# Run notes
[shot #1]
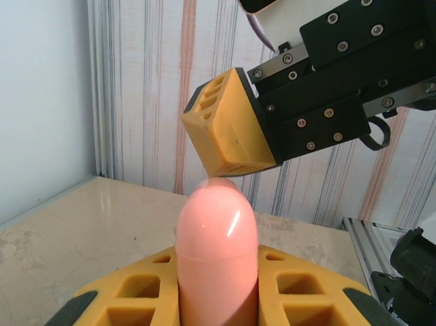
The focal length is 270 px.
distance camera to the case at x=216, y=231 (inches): 2.4
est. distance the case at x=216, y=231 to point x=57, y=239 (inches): 22.4
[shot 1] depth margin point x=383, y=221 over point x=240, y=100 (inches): 21.8
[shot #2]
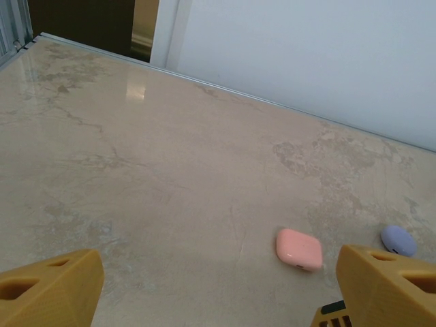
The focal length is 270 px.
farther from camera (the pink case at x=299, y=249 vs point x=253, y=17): point x=253, y=17
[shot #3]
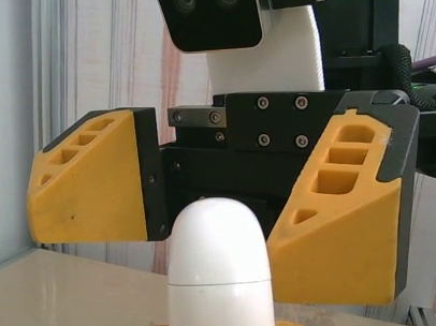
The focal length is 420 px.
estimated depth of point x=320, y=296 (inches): 3.9
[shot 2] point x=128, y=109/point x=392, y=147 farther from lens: point x=392, y=147
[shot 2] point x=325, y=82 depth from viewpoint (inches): 25.6
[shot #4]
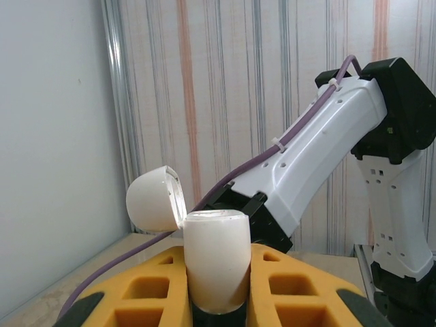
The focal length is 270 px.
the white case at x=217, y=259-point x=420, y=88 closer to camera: white case at x=217, y=259
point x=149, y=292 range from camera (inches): 2.8
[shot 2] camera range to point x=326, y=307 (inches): 8.8
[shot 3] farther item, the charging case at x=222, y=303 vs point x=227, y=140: point x=227, y=140
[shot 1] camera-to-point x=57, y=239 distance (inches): 20.3
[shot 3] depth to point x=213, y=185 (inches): 7.5
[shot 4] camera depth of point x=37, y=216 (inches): 28.0
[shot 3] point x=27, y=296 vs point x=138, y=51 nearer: point x=27, y=296
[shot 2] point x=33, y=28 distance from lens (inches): 20.5
